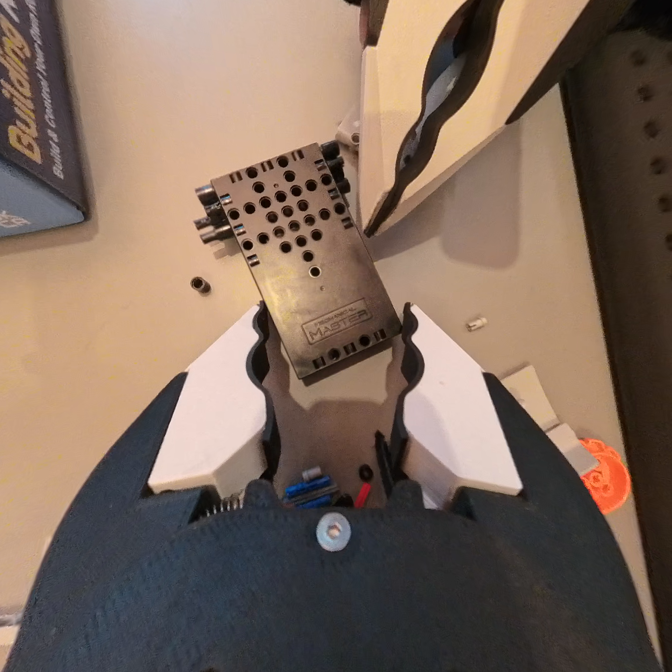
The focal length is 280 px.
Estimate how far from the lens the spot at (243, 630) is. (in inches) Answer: 1.5
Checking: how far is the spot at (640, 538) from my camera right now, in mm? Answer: 163
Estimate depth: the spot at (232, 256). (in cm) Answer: 15.9
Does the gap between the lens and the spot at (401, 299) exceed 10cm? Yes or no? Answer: yes
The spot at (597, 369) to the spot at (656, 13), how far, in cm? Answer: 20.7
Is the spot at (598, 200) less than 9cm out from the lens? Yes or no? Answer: no
